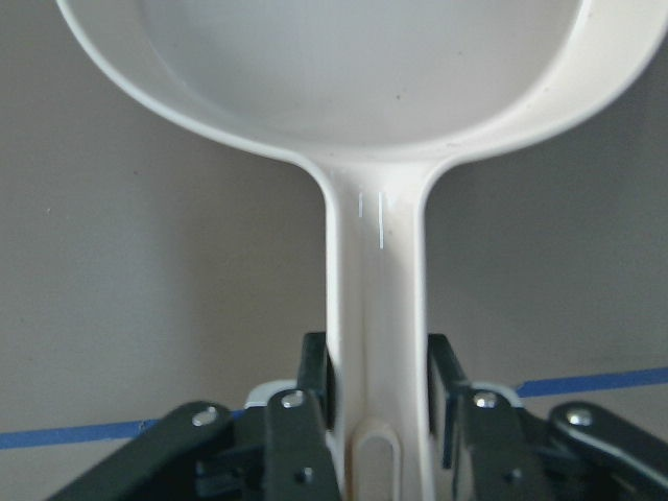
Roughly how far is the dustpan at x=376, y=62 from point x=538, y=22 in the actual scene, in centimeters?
7.5 cm

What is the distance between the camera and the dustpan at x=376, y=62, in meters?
0.217 m

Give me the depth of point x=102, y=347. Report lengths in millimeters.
243 mm

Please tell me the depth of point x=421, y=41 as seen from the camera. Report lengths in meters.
0.218 m

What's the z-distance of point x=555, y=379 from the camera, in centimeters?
25.7 cm

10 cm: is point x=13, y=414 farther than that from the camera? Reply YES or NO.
YES

